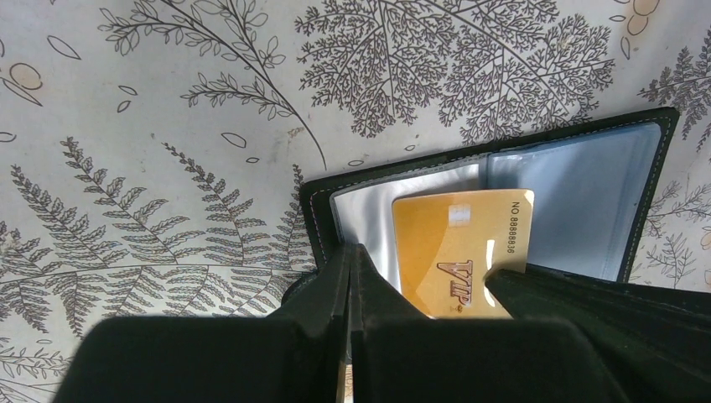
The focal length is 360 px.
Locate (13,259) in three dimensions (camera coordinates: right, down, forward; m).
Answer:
(-0.122, 0.019, 0.127)

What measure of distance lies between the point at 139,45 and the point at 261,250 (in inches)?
3.18

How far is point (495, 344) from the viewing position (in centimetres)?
3.2

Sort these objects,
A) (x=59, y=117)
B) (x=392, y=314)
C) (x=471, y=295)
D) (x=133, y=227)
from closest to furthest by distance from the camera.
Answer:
1. (x=392, y=314)
2. (x=59, y=117)
3. (x=133, y=227)
4. (x=471, y=295)

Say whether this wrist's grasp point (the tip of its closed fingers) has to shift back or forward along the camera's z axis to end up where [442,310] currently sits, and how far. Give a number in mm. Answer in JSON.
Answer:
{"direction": "forward", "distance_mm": 19}

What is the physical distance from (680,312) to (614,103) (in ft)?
0.268

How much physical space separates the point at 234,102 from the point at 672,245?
0.234m

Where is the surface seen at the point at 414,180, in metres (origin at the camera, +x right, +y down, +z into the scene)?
(0.022, -0.010, 0.139)

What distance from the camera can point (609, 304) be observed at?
127 millimetres

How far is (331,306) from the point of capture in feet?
0.273

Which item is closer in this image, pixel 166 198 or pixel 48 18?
pixel 48 18

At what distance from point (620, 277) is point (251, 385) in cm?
21.4

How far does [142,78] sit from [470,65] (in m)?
0.107

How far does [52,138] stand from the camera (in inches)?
4.37

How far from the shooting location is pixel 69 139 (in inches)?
4.41

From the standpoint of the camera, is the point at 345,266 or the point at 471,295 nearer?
the point at 345,266

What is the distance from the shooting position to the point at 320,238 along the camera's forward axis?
143 mm

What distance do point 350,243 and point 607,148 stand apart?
109mm

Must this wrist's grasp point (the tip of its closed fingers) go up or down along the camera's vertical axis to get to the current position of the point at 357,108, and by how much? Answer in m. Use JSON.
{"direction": "up", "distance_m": 0.052}

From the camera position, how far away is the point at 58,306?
139mm

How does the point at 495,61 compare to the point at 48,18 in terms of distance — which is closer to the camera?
the point at 48,18

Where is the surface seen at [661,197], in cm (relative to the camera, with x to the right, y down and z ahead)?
(15.0, -0.4, 17.6)

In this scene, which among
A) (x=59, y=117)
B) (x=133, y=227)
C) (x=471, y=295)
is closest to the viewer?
(x=59, y=117)

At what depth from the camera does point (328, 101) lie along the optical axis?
122mm

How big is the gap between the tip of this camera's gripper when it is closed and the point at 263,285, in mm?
41

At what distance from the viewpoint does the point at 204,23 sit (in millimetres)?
104

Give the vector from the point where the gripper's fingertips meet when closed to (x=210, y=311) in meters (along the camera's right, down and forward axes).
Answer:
(-0.061, 0.027, 0.006)
